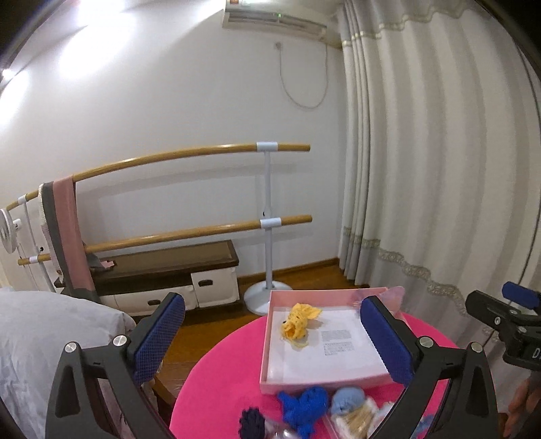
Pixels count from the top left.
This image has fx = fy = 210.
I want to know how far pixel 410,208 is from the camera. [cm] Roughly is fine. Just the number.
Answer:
109
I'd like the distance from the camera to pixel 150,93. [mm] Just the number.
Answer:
1044
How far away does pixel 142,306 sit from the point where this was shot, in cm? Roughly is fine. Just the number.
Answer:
121
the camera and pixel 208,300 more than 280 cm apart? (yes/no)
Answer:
no
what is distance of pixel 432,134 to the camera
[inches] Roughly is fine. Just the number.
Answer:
31
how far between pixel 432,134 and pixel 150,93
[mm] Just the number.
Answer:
1765
